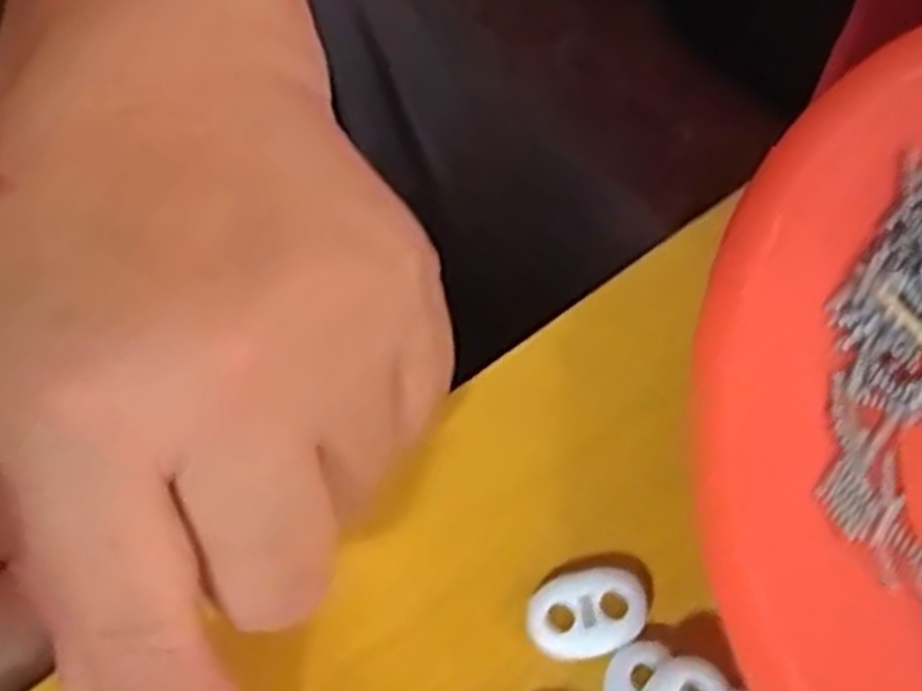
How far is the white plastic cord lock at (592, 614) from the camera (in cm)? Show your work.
Edges: (525, 614), (647, 614)
True size ≈ 2.3 cm
Size in the image = 647 − 525 = 122 px
Focal length ≈ 1020 px
Distance from the camera = focal length × true size / size in the image = 1020 × 2.3 / 122 = 19.2 cm
